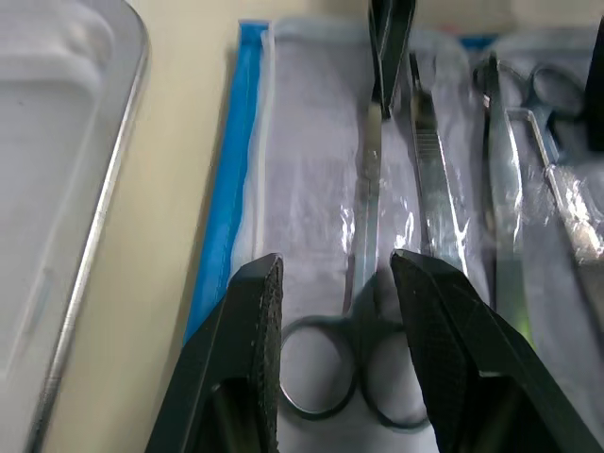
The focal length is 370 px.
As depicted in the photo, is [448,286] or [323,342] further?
[323,342]

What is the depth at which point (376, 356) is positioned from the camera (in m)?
0.098

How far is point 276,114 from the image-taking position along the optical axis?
138 millimetres

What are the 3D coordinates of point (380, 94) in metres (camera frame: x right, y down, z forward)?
(0.027, -0.047, 0.131)

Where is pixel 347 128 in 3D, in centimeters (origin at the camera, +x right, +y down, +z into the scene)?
(1.6, -3.5, 13.2)

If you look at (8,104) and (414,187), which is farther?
(8,104)

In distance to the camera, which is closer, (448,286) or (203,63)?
(448,286)

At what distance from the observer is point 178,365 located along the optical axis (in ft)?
0.198

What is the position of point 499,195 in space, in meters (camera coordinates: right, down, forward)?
(0.063, -0.010, 0.118)

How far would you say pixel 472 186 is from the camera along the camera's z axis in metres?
0.119

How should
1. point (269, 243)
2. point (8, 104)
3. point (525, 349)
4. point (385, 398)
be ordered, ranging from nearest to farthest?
point (525, 349)
point (385, 398)
point (269, 243)
point (8, 104)

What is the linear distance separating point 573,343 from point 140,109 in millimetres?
165

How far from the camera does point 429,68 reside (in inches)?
5.59

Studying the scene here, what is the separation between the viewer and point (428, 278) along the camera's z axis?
0.077 meters

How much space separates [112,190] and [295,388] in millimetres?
87

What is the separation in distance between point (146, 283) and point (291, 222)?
0.049 metres

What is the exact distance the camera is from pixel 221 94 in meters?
0.147

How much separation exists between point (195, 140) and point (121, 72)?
0.118ft

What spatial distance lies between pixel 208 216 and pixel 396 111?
7.6 centimetres

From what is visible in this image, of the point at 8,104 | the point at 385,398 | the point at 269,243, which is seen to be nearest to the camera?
the point at 385,398

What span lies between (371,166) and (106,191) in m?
0.085

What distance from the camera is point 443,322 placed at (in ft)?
0.222

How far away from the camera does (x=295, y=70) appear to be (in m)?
0.148
